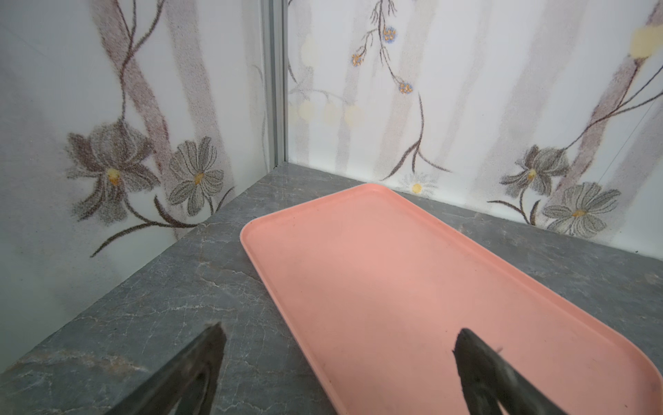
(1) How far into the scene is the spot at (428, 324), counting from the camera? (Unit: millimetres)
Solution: About 233 millimetres
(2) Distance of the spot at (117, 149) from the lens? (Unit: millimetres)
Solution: About 246 millimetres
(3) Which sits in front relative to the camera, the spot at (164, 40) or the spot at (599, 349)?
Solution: The spot at (599, 349)
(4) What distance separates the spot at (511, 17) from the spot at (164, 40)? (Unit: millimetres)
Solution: About 468 millimetres
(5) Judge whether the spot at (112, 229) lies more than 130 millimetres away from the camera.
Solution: Yes
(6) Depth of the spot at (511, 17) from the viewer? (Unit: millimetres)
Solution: About 341 millimetres
